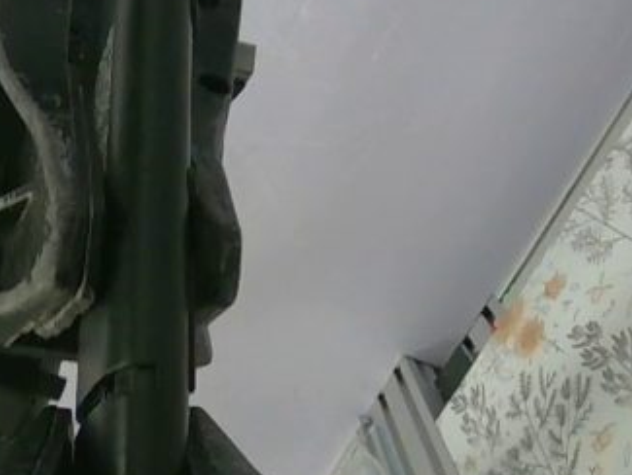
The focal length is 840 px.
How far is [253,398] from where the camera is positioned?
785mm

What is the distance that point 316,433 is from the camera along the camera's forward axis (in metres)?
0.809

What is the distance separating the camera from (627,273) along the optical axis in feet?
1.808

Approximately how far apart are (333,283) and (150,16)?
61.6 centimetres

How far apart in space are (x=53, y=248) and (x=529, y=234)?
26.08 inches

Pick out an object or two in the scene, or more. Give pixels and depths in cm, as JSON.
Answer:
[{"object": "black remote control", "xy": [148, 139], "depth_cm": 12.9}]

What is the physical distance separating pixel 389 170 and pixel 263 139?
0.106m

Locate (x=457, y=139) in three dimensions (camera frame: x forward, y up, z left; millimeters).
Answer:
(716, 76, -107)

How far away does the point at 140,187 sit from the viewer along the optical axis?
0.412ft

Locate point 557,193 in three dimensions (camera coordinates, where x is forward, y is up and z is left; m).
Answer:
(0.720, 0.032, -0.182)

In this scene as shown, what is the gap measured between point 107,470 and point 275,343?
0.662 meters

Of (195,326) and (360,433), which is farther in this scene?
(360,433)

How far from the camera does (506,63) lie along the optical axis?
698 millimetres

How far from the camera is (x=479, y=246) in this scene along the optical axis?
75.4 centimetres

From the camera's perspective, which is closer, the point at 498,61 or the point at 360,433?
the point at 498,61

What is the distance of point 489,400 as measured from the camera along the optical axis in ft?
2.068

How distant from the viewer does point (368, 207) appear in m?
0.728
